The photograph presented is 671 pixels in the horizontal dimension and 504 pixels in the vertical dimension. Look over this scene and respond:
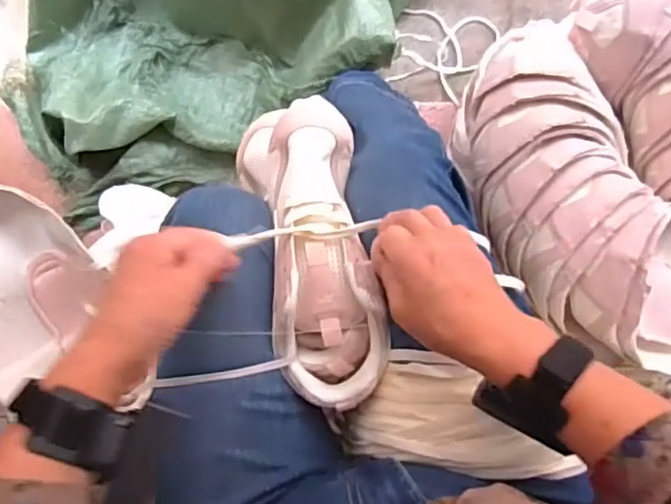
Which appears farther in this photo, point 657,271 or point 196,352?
point 657,271

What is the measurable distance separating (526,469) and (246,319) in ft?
0.764

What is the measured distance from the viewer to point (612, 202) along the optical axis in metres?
0.633

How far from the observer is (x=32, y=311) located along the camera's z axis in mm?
537

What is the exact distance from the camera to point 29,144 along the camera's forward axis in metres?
0.903

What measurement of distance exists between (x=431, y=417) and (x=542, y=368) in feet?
0.420

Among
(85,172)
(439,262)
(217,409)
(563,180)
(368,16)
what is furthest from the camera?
(85,172)

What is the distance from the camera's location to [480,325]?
0.379 meters

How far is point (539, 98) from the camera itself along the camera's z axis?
0.665 m

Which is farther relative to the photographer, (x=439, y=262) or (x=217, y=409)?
(x=217, y=409)

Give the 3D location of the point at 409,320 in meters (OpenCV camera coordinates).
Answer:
(0.048, 0.045, 0.404)

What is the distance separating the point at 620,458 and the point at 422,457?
0.156 metres

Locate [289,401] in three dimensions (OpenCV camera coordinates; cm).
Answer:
(-3.7, 11.9, 48.6)

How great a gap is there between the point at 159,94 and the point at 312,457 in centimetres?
62.5

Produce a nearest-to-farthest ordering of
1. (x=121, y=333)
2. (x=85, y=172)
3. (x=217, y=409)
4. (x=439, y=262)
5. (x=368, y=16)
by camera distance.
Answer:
(x=121, y=333) < (x=439, y=262) < (x=217, y=409) < (x=368, y=16) < (x=85, y=172)

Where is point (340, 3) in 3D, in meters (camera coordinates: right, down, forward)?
(0.006, -0.323, 0.798)

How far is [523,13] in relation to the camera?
963 millimetres

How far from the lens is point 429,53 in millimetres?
950

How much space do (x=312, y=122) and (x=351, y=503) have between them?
29.2 centimetres

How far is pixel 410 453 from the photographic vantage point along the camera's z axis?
455mm

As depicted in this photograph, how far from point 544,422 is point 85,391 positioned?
0.265m

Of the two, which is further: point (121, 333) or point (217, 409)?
point (217, 409)

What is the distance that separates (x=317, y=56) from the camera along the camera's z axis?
79.2cm
